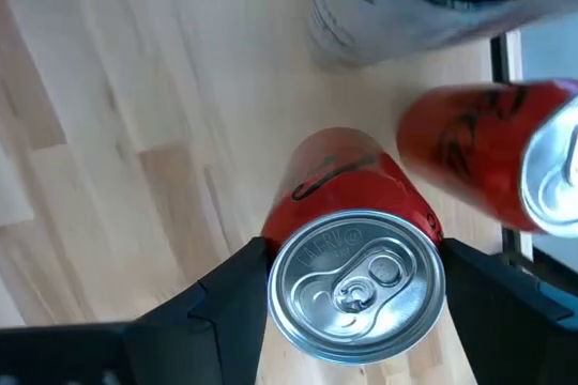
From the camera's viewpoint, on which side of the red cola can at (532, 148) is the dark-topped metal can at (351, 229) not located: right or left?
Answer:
right
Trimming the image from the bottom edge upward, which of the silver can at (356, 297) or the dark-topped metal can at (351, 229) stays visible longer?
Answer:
the dark-topped metal can
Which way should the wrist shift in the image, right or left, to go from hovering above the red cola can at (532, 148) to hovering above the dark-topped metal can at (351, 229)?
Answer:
left
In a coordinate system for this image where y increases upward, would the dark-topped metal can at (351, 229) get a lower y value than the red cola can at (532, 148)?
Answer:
yes
